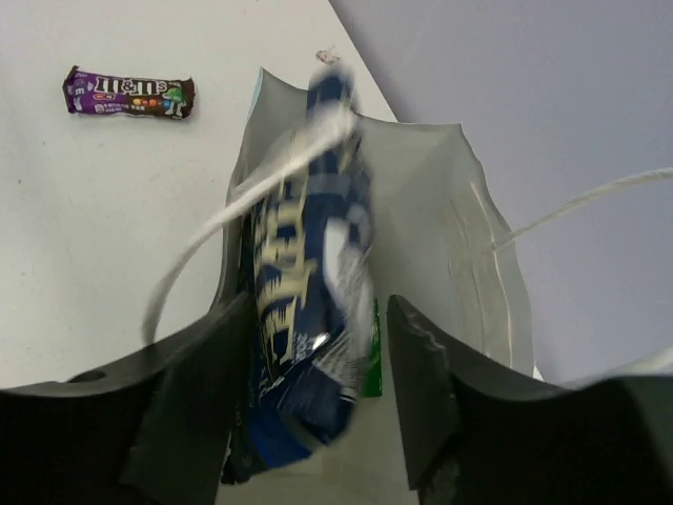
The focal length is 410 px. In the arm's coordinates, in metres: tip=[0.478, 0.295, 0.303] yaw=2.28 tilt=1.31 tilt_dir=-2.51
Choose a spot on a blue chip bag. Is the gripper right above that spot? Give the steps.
Blue chip bag: at (305, 316)
Where the gripper would land: (319, 304)
Error right in the picture ≈ -0.009 m
Error up in the picture ≈ -0.009 m
Picture right, in the arm's axes = (cos(yaw), sin(yaw)) = (cos(2.28), sin(2.28)) = (-0.651, 0.759)
Picture up, in the arm's axes = (-sin(yaw), cos(yaw)) = (-0.759, -0.651)
Move = error right · picture right + error up · picture up = -0.009 · (-0.651, 0.759) + (-0.009) · (-0.759, -0.651) = (0.013, -0.001) m
Target = tip + move = (0.478, 0.295) + (0.013, -0.001) = (0.491, 0.294) m
Distance to move = √(0.013² + (-0.001)²) = 0.013 m
Lined up (within 0.02 m)? 0.013 < 0.02, so yes
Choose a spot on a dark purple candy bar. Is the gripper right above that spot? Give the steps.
Dark purple candy bar: at (128, 93)
Where the gripper would land: (319, 304)
Error right in the picture ≈ -0.157 m
Error up in the picture ≈ 0.294 m
Picture right, in the arm's axes = (cos(yaw), sin(yaw)) = (cos(2.28), sin(2.28)) = (-0.651, 0.759)
Picture up, in the arm's axes = (-sin(yaw), cos(yaw)) = (-0.759, -0.651)
Move = error right · picture right + error up · picture up = -0.157 · (-0.651, 0.759) + 0.294 · (-0.759, -0.651) = (-0.121, -0.311) m
Target = tip + move = (0.478, 0.295) + (-0.121, -0.311) = (0.357, -0.016) m
Distance to move = √((-0.121)² + (-0.311)²) = 0.334 m
Lined up (within 0.02 m)? 0.334 ≥ 0.02, so no
